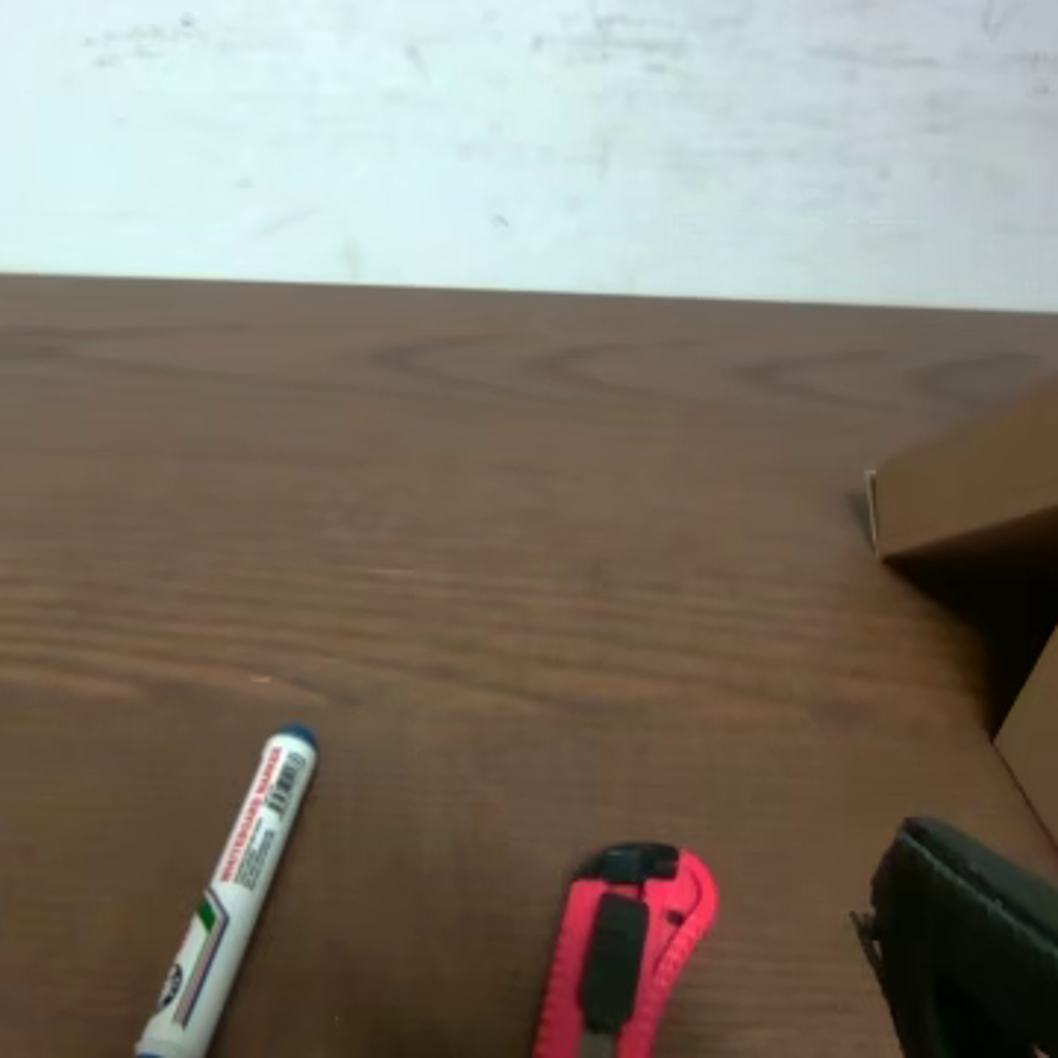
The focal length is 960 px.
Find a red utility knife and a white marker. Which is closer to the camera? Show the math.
Red utility knife: at (639, 906), depth ≈ 24.4 cm
White marker: at (292, 759), depth ≈ 27.6 cm
Comparison: 24.4 < 27.6
Closer to the camera: red utility knife
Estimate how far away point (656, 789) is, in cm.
28.9
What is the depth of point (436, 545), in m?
0.385
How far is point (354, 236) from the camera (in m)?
0.570
